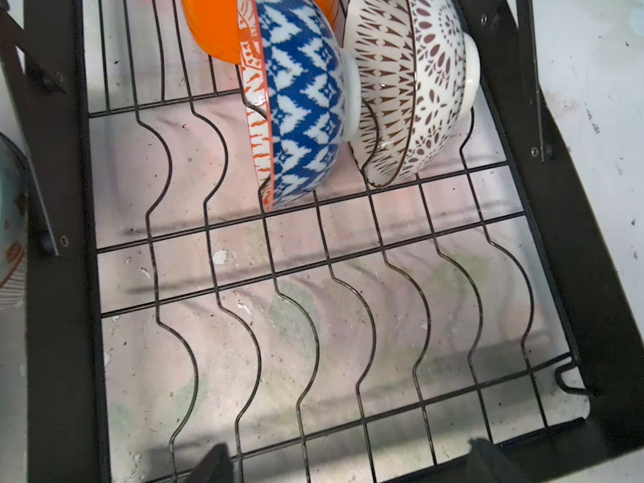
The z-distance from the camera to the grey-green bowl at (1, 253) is 7 in.
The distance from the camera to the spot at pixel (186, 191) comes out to 10 in.
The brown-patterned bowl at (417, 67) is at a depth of 6 in.
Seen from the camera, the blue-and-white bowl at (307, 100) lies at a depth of 6 in.
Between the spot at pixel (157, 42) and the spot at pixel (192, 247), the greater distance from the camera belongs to the spot at pixel (157, 42).
